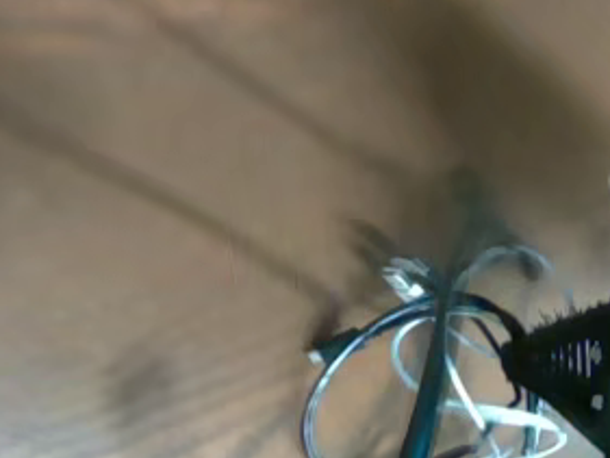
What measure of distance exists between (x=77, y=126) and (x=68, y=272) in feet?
0.197

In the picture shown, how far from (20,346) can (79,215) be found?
5.6 centimetres

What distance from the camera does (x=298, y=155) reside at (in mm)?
352

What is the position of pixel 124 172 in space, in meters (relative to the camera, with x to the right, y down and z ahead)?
(-0.075, -0.023, 0.308)

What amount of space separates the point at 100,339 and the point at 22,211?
0.058 m

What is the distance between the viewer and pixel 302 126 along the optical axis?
0.356 metres

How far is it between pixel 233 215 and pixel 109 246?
0.190ft

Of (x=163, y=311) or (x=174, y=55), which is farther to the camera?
(x=174, y=55)

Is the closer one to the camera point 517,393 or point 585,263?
point 517,393

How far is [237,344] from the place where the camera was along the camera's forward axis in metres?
0.321

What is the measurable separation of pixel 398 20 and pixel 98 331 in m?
0.235

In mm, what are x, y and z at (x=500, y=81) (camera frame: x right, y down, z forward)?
(122, -92, 435)

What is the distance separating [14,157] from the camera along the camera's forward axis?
11.28 inches

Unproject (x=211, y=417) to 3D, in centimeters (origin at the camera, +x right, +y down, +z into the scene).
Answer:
(-4.0, 8.3, 30.9)

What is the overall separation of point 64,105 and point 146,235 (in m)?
0.062

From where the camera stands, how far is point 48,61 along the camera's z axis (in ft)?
0.981

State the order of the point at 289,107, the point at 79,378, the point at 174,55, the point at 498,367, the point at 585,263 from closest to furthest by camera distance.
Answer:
the point at 79,378 < the point at 174,55 < the point at 289,107 < the point at 498,367 < the point at 585,263

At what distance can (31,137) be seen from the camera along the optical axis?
0.954 feet

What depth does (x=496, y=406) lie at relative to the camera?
39.3cm

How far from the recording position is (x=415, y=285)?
1.233ft

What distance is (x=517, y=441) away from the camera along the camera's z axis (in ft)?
1.304

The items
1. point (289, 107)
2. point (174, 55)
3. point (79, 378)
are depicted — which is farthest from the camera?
point (289, 107)

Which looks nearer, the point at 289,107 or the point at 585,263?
the point at 289,107
